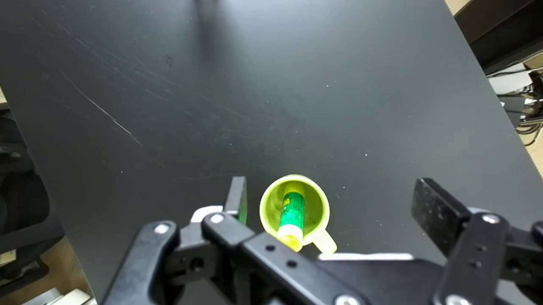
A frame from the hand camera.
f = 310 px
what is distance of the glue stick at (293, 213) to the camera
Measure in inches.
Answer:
15.2
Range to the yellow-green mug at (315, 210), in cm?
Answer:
41.8
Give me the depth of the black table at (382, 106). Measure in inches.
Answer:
18.6
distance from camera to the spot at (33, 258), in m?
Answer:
0.869
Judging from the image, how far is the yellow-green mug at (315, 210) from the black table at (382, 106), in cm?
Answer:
19.1
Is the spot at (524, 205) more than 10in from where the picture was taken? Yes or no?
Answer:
yes
